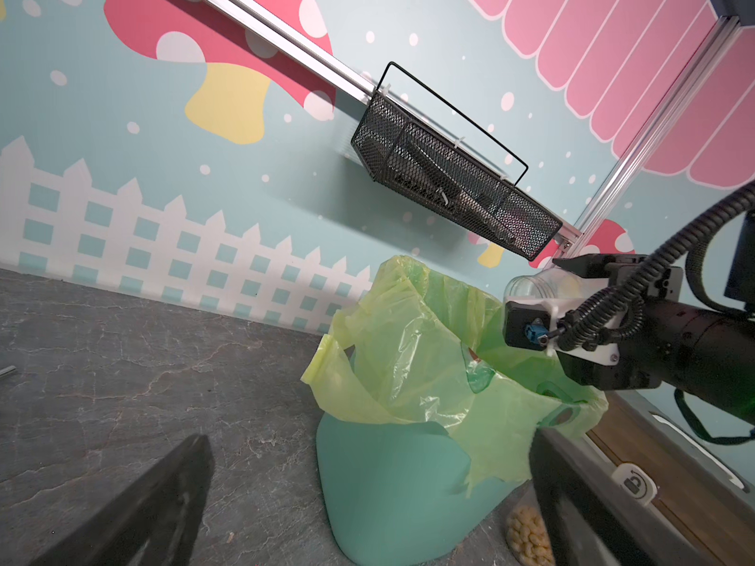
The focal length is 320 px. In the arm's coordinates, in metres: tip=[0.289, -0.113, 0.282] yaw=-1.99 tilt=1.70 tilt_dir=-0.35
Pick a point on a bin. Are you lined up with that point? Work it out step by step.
Bin: at (380, 495)
Spot straight below the gripper: below the image
Offset right in the image: about 0.103 m
Offset up in the image: about 0.145 m
Image right, in the arm's axes = (cos(yaw), sin(yaw)) = (cos(-1.99), sin(-1.99)) = (-0.407, -0.913)
Image up, in the arm's axes = (-sin(yaw), cos(yaw)) = (0.913, -0.407)
Move = offset right * image right + offset up * image up = 0.103 * (-0.407, -0.913) + 0.145 * (0.913, -0.407) = (0.090, -0.153) m
Target = tip + move = (0.289, -0.113) + (0.090, -0.153) = (0.379, -0.266) m
Distance to move = sqrt(0.090^2 + (-0.153)^2) = 0.178 m
Lined up (within 0.02 m)? 0.178 >= 0.02, so no
